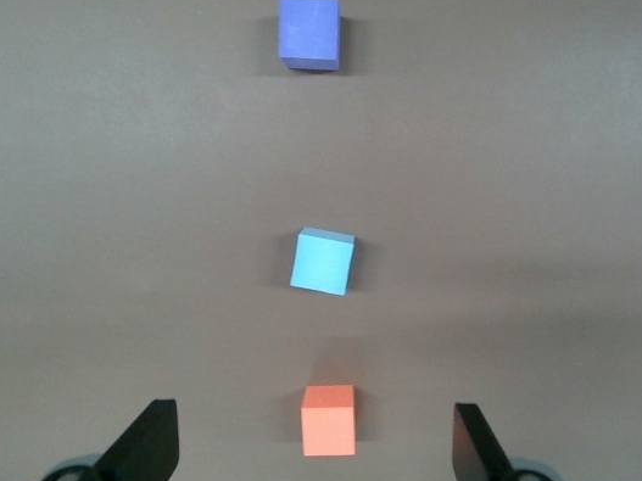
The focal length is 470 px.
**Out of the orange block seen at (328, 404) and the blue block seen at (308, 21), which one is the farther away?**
the orange block

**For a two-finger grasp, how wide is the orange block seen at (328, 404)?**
about 0.060 meters

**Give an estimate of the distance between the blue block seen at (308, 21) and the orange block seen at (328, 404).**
about 0.430 meters

